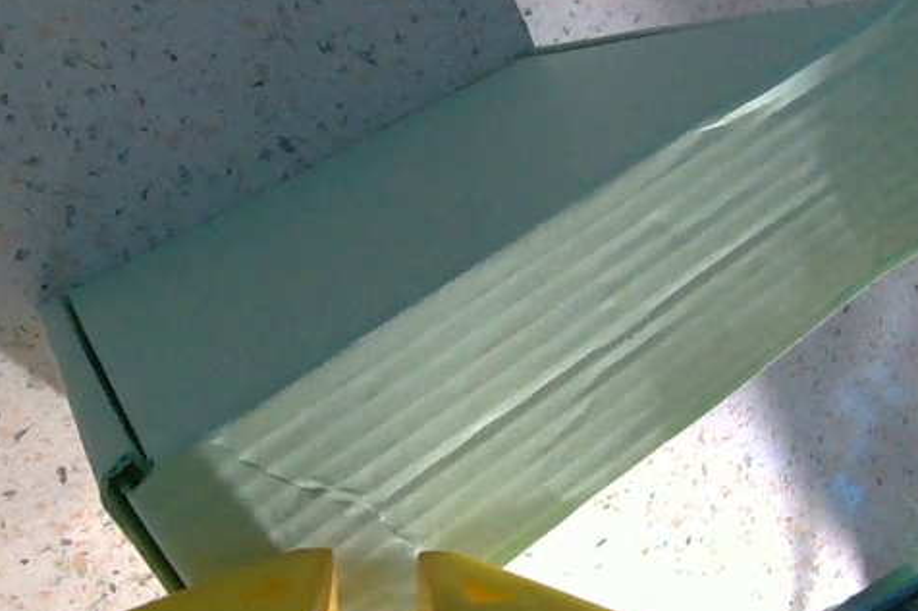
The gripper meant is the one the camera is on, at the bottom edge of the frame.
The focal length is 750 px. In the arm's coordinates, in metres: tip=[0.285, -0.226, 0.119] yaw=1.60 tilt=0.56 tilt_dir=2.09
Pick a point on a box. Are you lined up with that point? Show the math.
Box: at (519, 297)
Going straight down, the gripper lands at: (363, 581)
Error right in the image ≈ 0.024 m
Error up in the image ≈ 0.034 m
Image right, in the arm's axes = (cos(yaw), sin(yaw)) = (cos(1.60), sin(1.60)) = (-0.029, 1.000)
Image up, in the arm's axes = (-sin(yaw), cos(yaw)) = (-1.000, -0.029)
Move = error right * image right + error up * image up = 0.024 * (-0.029, 1.000) + 0.034 * (-1.000, -0.029) = (-0.035, 0.023) m
Goal = tip + move = (0.285, -0.226) + (-0.035, 0.023) = (0.250, -0.203) m
Distance to move = sqrt((-0.035)^2 + 0.023^2) = 0.042 m
Lined up (within 0.02 m)? 0.042 >= 0.02, so no
